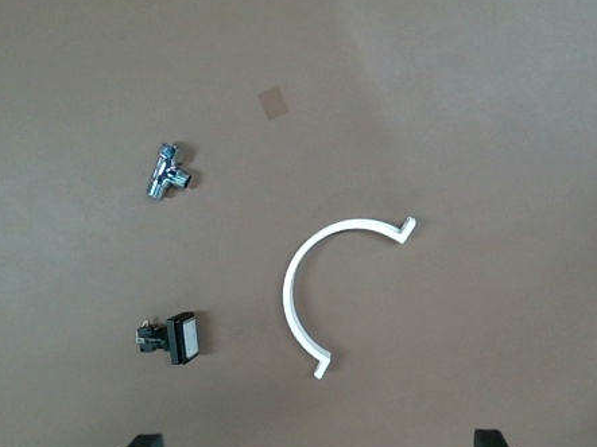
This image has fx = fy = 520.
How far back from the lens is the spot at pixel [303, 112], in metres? About 0.554 m.
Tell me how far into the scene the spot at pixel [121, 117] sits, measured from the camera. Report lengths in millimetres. It's 575 mm away.
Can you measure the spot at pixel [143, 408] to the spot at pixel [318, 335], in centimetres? It comes to 21.5 cm.
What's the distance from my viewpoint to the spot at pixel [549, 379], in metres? Depth: 0.544 m.
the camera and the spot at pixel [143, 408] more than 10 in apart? yes
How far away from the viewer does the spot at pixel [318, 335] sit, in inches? I'd estimate 22.4 in.
